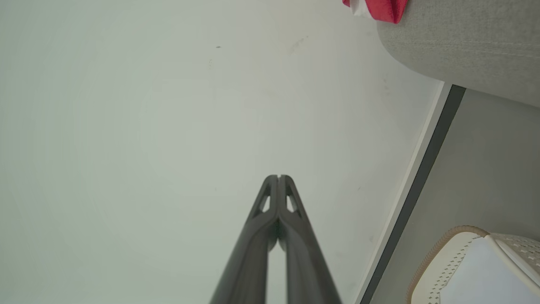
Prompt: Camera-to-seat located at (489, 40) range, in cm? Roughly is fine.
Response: 17 centimeters

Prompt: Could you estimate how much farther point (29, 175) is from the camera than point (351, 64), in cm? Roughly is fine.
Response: 8 centimeters

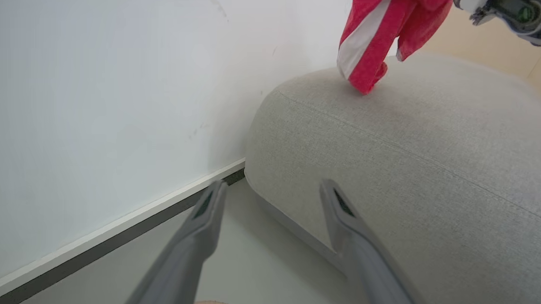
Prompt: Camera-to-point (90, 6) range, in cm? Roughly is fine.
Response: 29 centimeters

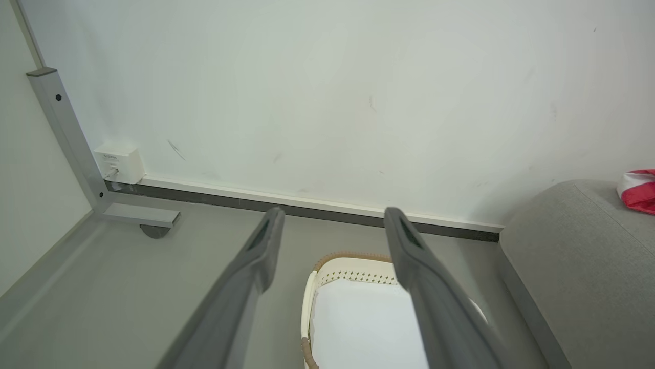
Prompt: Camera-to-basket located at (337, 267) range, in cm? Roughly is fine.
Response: 51 centimeters

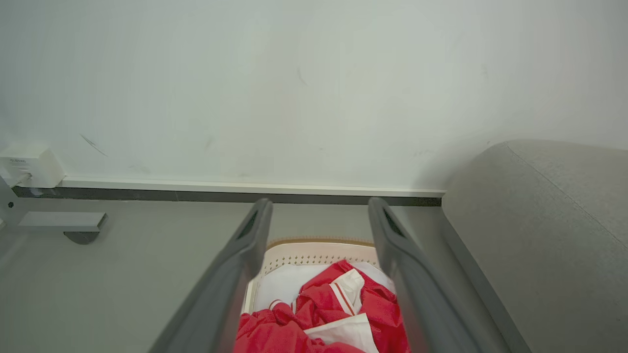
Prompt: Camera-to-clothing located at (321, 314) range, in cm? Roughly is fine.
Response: 38 centimeters

